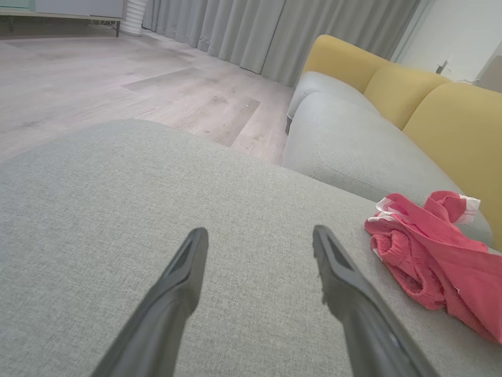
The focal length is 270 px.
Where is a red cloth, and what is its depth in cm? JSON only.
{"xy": [456, 278], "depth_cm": 24.6}
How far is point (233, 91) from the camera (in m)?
2.332
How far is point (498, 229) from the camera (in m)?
0.749
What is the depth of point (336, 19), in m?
3.159
